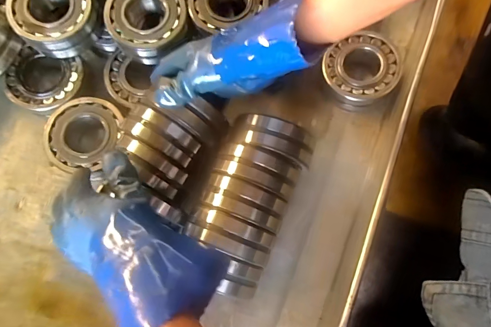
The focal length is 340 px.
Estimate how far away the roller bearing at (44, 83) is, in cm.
51.8
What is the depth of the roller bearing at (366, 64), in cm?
52.8
